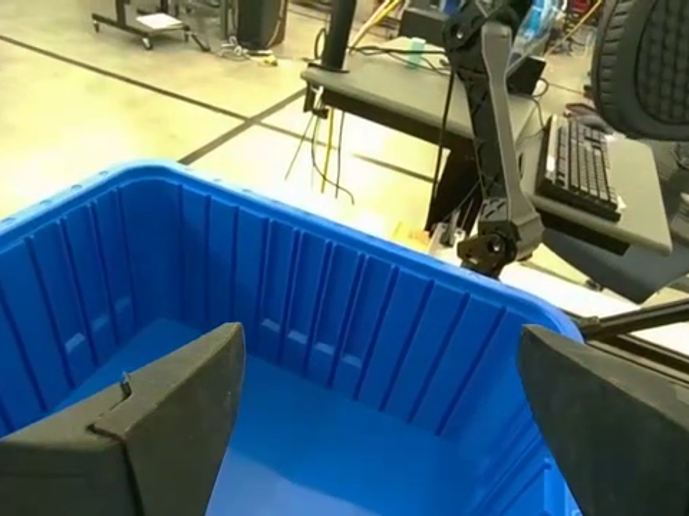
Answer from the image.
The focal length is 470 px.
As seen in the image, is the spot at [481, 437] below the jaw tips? yes
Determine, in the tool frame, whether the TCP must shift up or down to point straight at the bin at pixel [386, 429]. down
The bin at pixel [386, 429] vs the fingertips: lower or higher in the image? lower
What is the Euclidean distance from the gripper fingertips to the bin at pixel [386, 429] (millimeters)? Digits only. 413
